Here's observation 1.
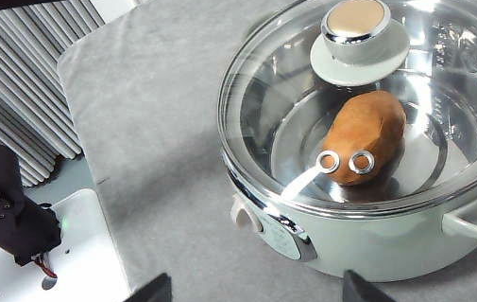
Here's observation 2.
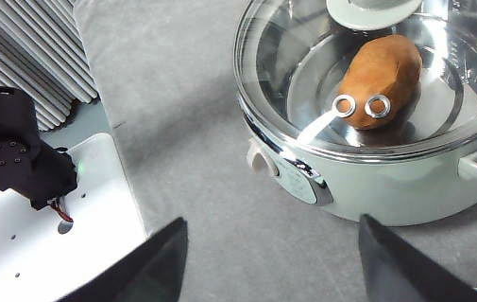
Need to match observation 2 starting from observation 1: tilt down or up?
down
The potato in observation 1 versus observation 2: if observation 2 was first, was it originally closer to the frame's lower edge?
no
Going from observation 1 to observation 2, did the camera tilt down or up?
down
